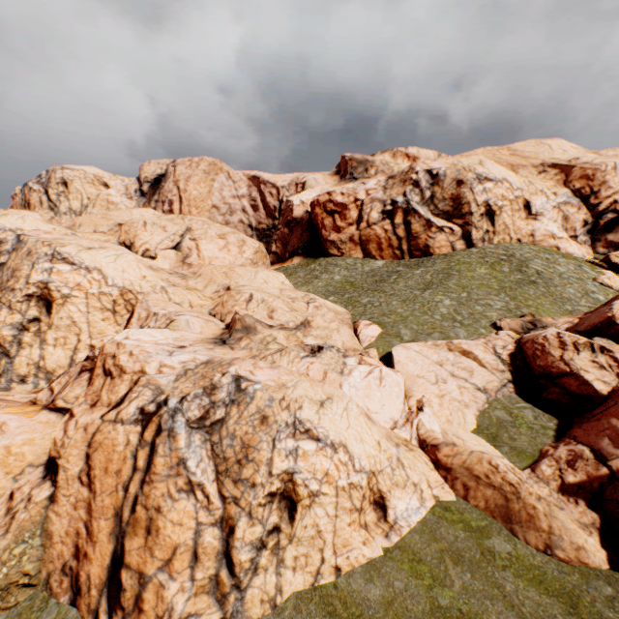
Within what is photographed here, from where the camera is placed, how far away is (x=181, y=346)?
21.6 metres

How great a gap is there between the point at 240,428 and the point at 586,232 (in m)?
64.7

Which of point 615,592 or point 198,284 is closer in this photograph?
point 615,592

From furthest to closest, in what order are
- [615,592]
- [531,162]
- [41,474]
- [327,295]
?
[531,162], [327,295], [41,474], [615,592]

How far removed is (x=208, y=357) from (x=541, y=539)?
54.3 ft

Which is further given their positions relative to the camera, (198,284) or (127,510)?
(198,284)

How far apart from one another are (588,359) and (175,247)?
46.7 metres

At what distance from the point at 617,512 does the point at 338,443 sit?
11.8 metres

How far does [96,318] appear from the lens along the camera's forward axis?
26.4 metres

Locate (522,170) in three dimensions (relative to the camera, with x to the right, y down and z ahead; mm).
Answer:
(39363, -25617, 57125)

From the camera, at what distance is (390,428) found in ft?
58.7

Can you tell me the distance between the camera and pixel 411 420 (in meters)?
18.3

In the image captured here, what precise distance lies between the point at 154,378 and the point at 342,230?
140 ft

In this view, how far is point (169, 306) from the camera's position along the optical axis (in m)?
28.9

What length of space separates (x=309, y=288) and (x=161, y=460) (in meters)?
32.9

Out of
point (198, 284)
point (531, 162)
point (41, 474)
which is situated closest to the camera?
point (41, 474)

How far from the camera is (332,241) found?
2048 inches

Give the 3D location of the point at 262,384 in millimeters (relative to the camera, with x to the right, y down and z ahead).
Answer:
(-2110, 3372, 13922)

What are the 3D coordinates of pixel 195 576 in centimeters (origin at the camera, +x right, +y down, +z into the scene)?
(-396, 932, 1078)

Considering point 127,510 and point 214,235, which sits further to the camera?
point 214,235

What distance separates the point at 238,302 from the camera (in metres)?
28.9

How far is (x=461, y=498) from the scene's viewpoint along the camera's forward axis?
47.9 feet

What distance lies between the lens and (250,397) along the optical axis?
13344 millimetres
